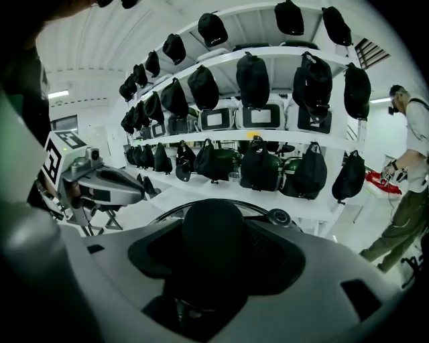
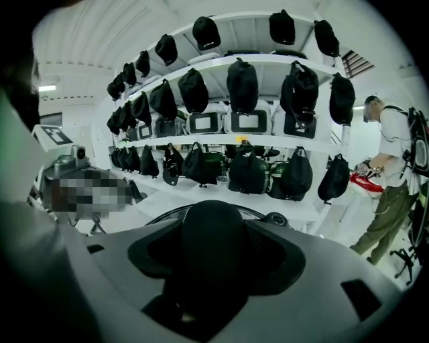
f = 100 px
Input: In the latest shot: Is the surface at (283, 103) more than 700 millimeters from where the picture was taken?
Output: nope
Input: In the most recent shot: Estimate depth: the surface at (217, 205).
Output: Relative to the camera, the surface at (217, 205) sits at a depth of 112 millimeters.
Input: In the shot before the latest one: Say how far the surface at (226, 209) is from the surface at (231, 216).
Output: The surface at (231, 216) lies at a distance from the surface at (226, 209) of about 10 millimeters.
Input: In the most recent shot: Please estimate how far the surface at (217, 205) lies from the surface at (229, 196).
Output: The straight-line distance between the surface at (217, 205) and the surface at (229, 196) is 613 millimeters.
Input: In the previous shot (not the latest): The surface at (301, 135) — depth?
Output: The distance between the lens and the surface at (301, 135) is 344 millimeters.
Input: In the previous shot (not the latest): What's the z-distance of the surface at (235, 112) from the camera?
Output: The range from the camera to the surface at (235, 112) is 627 millimeters.
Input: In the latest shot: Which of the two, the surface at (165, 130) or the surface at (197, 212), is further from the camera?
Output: Of the surface at (165, 130) and the surface at (197, 212), the one with the larger depth is the surface at (165, 130).
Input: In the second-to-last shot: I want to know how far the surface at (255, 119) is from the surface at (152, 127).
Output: Measured in 3D, the distance from the surface at (255, 119) to the surface at (152, 127) is 1060 millimeters.
